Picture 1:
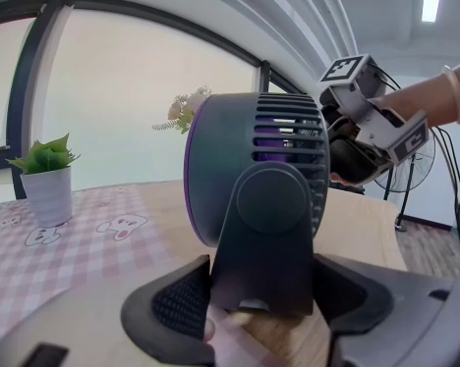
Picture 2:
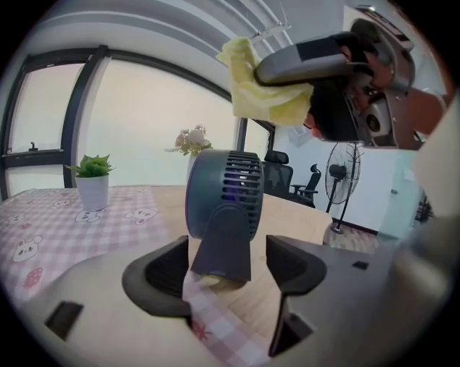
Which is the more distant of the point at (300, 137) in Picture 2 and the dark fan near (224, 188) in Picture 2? The point at (300, 137) in Picture 2
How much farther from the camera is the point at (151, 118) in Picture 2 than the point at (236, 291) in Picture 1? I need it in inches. 24.7in
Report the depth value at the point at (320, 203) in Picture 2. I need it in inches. 80.9in
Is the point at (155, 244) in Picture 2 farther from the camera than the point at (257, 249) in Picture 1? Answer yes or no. Yes
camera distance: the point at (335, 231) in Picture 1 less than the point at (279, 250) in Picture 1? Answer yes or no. No
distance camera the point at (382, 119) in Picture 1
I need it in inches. 3.7in
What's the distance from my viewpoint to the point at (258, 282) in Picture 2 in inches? 5.0in
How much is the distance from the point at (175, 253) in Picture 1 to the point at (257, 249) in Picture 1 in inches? 5.2in
